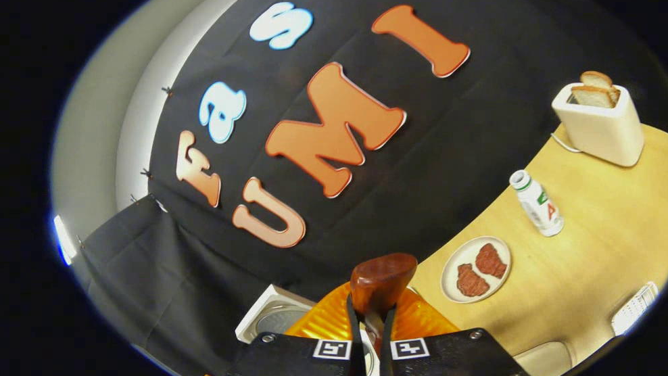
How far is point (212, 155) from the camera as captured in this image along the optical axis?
2.480 feet

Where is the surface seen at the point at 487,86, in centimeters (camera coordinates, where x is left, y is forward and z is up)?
(-43.9, 44.9, 34.7)

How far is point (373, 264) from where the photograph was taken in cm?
10.4

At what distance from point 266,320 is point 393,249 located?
55.0 cm

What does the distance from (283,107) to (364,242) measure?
0.602 meters

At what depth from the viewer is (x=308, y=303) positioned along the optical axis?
0.413m

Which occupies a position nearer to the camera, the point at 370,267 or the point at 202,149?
the point at 370,267

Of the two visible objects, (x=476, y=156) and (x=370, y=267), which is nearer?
(x=370, y=267)

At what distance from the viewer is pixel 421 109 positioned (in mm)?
531

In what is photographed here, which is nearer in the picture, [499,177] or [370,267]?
[370,267]

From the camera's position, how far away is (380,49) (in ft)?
1.578

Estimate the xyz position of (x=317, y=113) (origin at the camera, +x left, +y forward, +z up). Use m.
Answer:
(0.055, 0.601, 0.246)

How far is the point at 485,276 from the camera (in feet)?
1.237

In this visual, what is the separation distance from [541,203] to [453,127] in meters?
0.371

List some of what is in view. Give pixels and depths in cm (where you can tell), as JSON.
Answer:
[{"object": "small bottle", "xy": [537, 202], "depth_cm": 24.8}, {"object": "plate", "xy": [451, 275], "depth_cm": 47.9}, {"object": "toaster", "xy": [600, 123]}]

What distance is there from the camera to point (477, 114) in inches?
19.46

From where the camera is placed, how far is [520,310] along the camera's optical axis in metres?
0.225

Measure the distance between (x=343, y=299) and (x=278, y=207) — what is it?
69.5 cm
